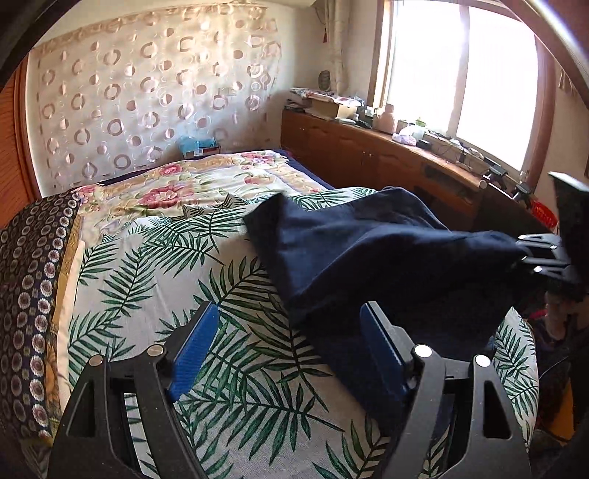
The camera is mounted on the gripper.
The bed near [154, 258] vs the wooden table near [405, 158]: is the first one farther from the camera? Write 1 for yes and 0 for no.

0

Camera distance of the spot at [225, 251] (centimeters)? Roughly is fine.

27 cm

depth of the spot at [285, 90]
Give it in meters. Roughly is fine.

1.81 m

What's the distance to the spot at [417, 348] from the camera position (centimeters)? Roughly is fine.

7 cm

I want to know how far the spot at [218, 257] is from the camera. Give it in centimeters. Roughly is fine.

26 cm

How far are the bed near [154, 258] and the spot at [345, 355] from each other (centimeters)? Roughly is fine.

24 cm

